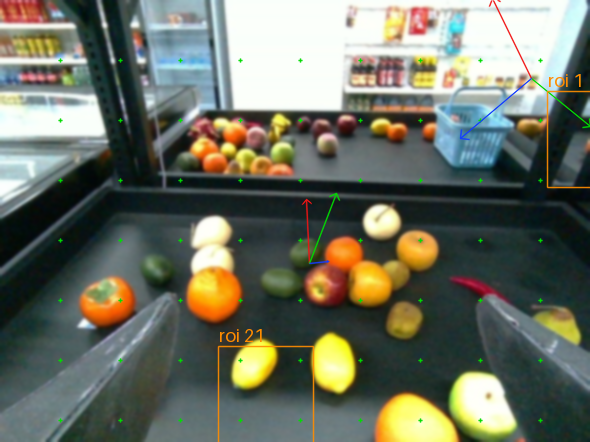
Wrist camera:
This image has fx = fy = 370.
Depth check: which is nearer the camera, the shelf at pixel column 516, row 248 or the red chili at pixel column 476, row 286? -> The red chili is nearer.
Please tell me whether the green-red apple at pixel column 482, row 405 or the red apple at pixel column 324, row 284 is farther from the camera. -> The red apple is the farther one.
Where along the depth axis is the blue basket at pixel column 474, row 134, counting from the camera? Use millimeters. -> Roughly 1235 millimeters.
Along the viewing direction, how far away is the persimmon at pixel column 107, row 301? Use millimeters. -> About 628 millimeters from the camera.
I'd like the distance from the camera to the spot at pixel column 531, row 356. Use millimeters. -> It's about 80 millimeters away.
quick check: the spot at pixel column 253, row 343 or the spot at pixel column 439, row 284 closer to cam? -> The spot at pixel column 253, row 343 is nearer the lens.
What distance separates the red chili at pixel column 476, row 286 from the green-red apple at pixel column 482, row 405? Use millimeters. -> Best guess: 304 millimeters.
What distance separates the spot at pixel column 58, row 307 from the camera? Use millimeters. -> Around 701 millimeters.
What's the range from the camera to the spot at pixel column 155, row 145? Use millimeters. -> 1305 millimeters or so.
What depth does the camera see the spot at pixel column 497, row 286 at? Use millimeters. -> The depth is 744 millimeters.
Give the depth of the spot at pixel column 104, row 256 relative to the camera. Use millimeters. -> Roughly 842 millimeters.
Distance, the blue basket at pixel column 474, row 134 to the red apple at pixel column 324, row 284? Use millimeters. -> Roughly 892 millimeters in a straight line.
